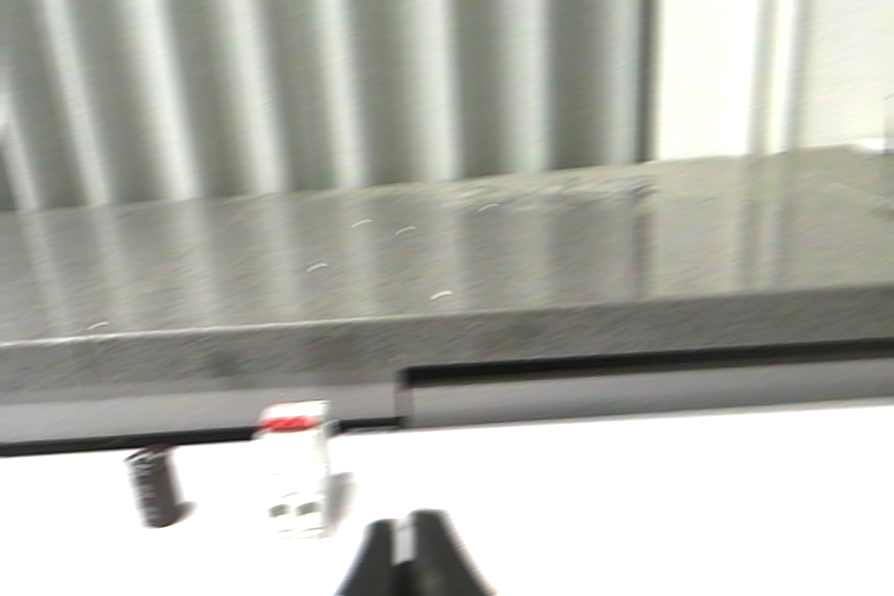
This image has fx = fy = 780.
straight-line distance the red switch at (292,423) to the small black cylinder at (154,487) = 0.10 m
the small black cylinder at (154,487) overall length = 0.05 m
